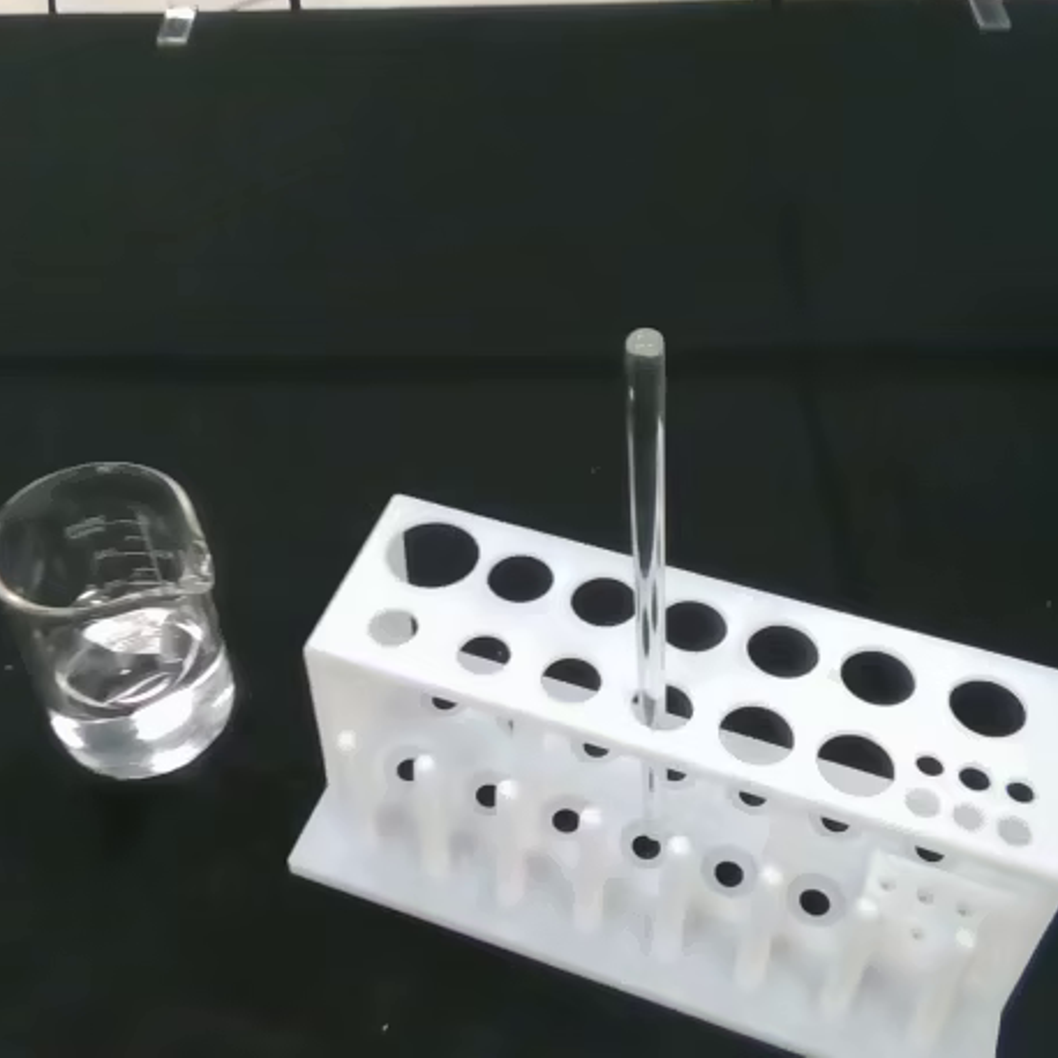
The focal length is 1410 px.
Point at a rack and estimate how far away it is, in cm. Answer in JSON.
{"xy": [705, 818], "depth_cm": 48.2}
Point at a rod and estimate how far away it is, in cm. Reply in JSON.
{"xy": [647, 527], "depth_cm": 32.7}
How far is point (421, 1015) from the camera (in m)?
0.444
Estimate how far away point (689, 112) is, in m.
0.800
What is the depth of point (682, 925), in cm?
43.6
